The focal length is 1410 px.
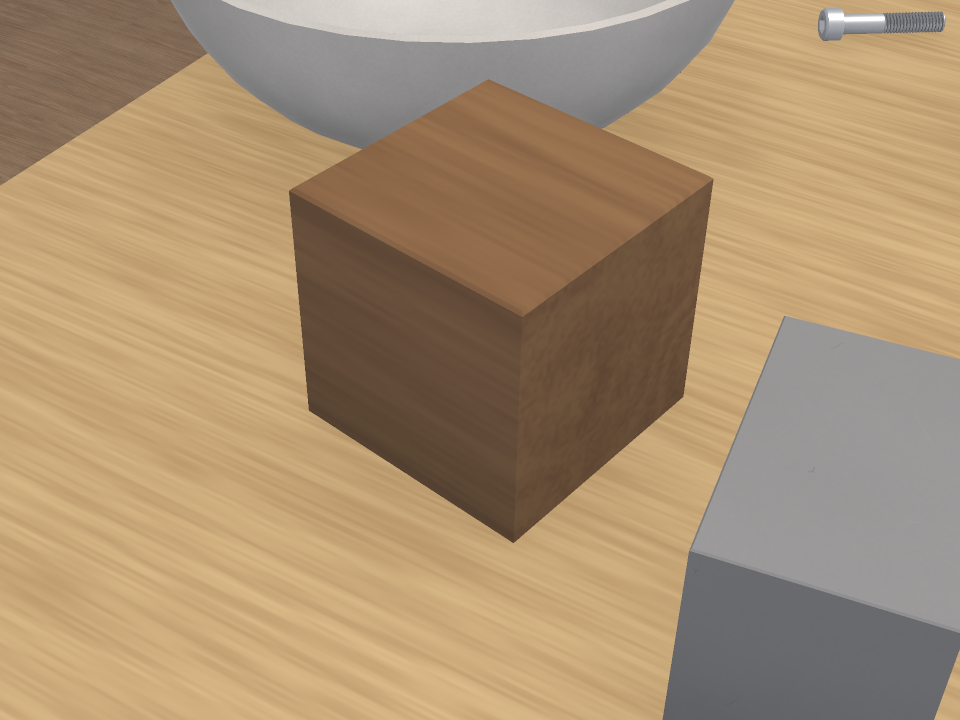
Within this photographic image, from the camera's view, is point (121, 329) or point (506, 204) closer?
point (506, 204)

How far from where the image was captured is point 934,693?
0.621 ft

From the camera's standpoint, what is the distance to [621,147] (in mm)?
265

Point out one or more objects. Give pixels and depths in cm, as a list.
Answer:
- bolt [876,23]: 41.0 cm

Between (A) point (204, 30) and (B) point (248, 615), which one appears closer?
(B) point (248, 615)

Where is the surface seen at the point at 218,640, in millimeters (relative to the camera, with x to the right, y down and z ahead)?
(-45, 48, 244)

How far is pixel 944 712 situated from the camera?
9.20 inches

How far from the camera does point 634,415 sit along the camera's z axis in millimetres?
277

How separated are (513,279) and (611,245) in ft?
0.06

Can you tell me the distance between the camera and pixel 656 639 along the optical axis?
24.5cm

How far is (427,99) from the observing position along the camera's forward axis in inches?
12.11

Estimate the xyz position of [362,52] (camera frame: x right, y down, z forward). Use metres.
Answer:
(-0.025, -0.065, 0.299)

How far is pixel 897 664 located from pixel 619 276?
0.281ft

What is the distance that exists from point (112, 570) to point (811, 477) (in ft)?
0.42

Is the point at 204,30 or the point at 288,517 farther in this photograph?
the point at 204,30

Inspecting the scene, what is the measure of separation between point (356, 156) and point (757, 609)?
116mm

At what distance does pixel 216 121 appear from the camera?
14.80 inches

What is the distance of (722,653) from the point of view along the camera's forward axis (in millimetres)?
201
